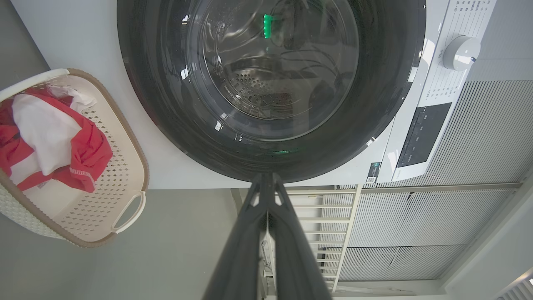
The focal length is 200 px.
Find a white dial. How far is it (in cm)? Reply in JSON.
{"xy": [461, 52], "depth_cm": 34.5}
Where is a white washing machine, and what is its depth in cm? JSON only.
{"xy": [350, 67], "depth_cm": 38.4}
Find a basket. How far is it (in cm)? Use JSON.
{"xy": [73, 215], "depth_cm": 44.1}
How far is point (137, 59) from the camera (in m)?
0.35
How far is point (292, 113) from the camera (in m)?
0.46
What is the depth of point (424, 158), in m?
0.49
